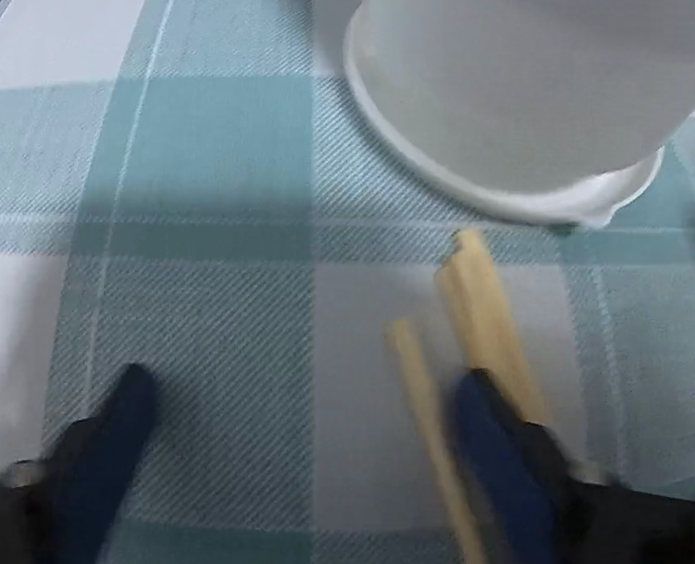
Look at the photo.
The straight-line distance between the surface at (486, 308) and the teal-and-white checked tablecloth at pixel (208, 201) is 8 centimetres.
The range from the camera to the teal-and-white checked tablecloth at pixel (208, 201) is 14 centimetres.
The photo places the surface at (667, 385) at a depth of 13 centimetres.
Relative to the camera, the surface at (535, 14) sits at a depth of 8 centimetres.
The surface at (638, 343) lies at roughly 13 centimetres from the camera.
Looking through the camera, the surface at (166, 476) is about 11 centimetres away.
